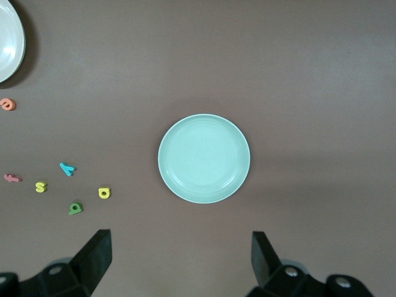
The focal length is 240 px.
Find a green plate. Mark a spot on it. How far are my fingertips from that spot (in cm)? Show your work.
Where the fingertips would meet: pixel (183, 236), depth ≈ 16.4 cm
Green plate: pixel (204, 159), depth ≈ 53.6 cm
Forward = object depth - fingertip depth = 53.6 - 16.4 = 37.2 cm
Right of the fingertips ≈ 2.2 cm
Down from the fingertips ≈ -3.8 cm
Total distance = √(forward² + right² + down²) = √(37.2² + 2.2² + (-3.8)²) = 37.5 cm
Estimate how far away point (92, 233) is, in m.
0.578
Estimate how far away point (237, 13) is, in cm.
48.5
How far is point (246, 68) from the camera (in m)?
0.505
